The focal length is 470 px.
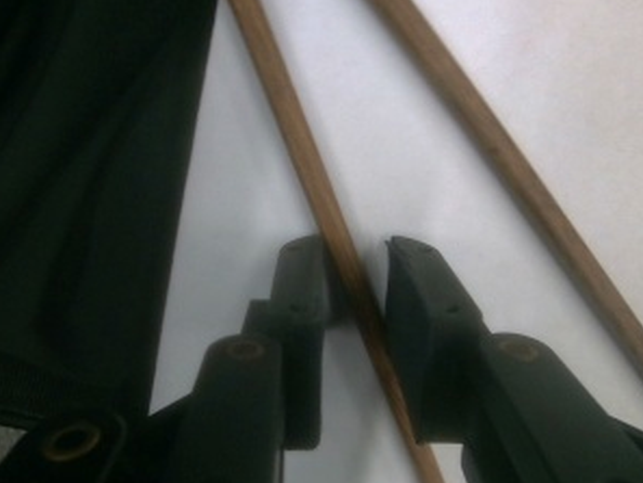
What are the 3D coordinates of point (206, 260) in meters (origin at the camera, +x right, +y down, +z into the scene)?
(-0.026, 0.005, 0.108)

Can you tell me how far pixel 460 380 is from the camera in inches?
2.82

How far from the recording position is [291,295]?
0.076 meters

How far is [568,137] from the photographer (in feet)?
0.349

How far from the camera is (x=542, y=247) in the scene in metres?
0.110

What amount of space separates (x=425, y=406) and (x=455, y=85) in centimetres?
6.6

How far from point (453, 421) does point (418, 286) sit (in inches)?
0.86

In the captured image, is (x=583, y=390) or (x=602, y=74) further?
(x=602, y=74)

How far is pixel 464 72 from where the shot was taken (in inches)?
4.06

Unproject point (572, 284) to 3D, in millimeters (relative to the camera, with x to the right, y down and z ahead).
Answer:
(59, 10, 112)

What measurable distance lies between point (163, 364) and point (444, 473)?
2.95 inches

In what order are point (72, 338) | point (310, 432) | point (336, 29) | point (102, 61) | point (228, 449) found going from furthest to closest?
point (72, 338) → point (102, 61) → point (336, 29) → point (310, 432) → point (228, 449)

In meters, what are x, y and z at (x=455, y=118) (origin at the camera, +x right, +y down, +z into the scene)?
(0.030, -0.027, 0.105)

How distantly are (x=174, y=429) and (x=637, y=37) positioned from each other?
120 mm

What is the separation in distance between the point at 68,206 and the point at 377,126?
0.122 meters

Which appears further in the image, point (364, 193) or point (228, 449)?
point (364, 193)

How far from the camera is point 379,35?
101 millimetres

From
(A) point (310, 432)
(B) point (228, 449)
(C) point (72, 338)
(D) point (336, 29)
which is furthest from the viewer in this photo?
(C) point (72, 338)

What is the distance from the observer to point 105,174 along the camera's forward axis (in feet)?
0.544

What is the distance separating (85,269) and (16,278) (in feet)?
0.088

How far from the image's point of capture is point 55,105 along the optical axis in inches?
6.28

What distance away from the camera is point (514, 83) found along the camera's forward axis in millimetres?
104

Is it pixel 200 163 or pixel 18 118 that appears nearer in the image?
pixel 200 163
